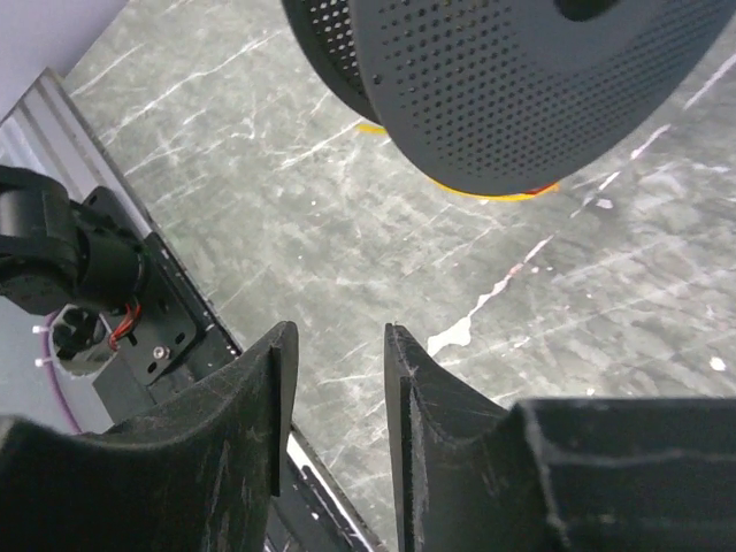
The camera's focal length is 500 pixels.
| distance from camera to the surface at (455, 153) | 7.5 in. |
| the surface at (703, 466) distance to camera | 1.2 in. |
| camera depth of the surface at (112, 527) | 1.8 in. |
| depth offset the surface at (197, 339) relative to the surface at (207, 438) | 13.3 in. |
| line length the surface at (207, 438) to the surface at (455, 153) | 6.0 in. |
| the surface at (261, 130) camera range | 16.9 in. |
